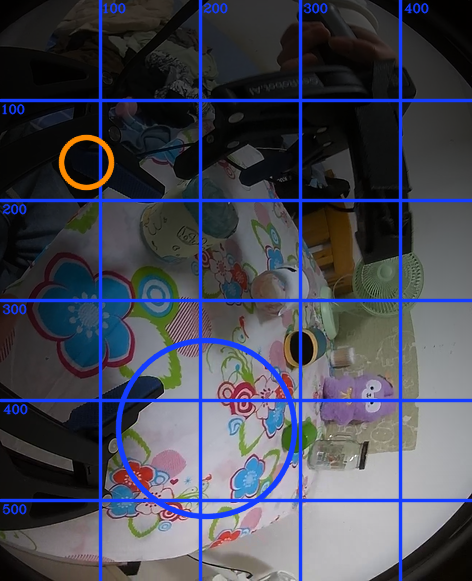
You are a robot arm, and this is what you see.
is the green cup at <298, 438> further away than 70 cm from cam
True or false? False.
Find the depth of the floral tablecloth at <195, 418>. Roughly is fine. Close to 19 cm.
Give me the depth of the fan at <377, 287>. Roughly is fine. I'd estimate 48 cm.
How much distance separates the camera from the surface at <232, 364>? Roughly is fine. I'd estimate 26 cm.
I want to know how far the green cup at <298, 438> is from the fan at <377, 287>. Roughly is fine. About 42 cm.
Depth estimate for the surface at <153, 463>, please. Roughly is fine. About 14 cm from the camera.
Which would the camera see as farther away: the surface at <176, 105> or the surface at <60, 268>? The surface at <176, 105> is further away.
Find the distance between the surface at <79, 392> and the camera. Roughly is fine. The camera is 12 cm from the surface at <79, 392>.
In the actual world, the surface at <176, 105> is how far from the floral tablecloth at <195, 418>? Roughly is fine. Best guess: 92 cm.
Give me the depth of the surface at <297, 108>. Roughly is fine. 8 cm or so.
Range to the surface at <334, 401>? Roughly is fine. Roughly 47 cm from the viewpoint.
